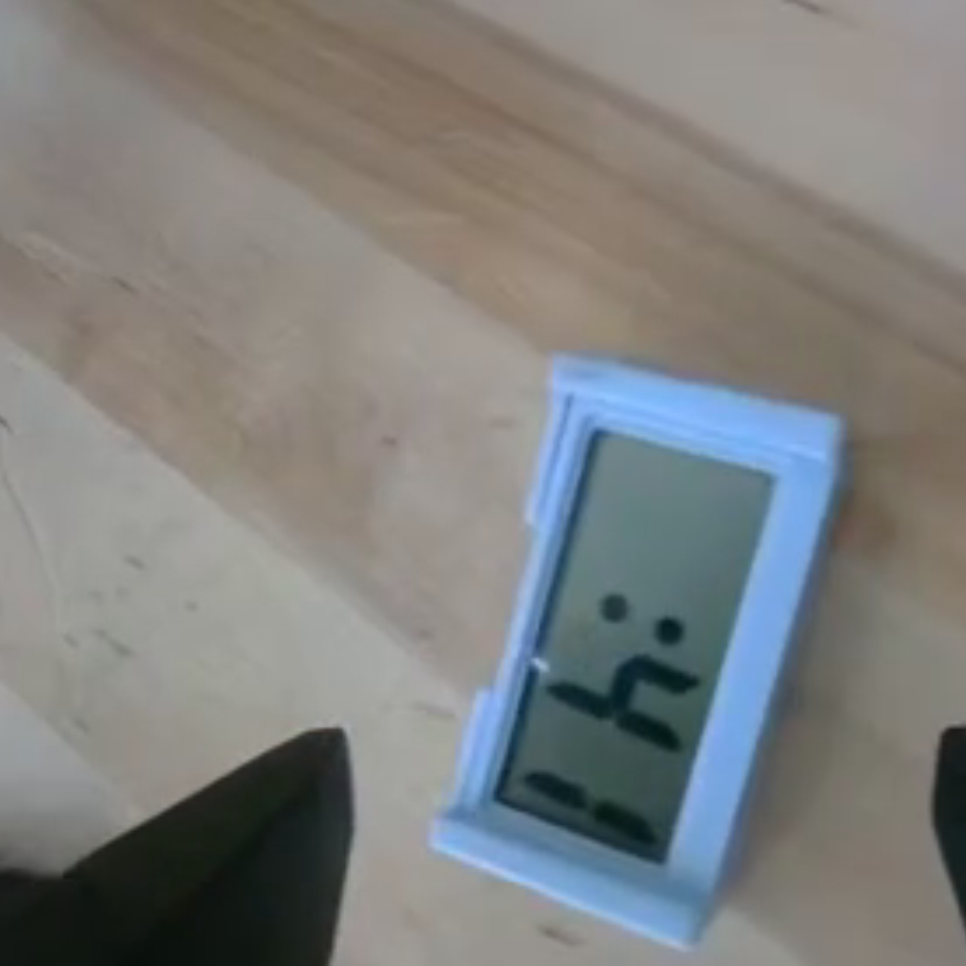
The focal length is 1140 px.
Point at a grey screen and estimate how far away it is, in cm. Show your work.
Position in the image: (642, 645)
Endpoints: (576, 832), (685, 456)
Size in pixels = sqrt((685 - 576)**2 + (832 - 456)**2) = 391 px
True size ~ 4.6 cm
Distance from the camera = focal length * true size / size in pixels = 1140 * 4.6 / 391 = 13.4 cm
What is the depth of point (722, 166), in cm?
13.7
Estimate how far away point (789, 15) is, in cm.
13.4
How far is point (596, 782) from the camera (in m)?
0.134
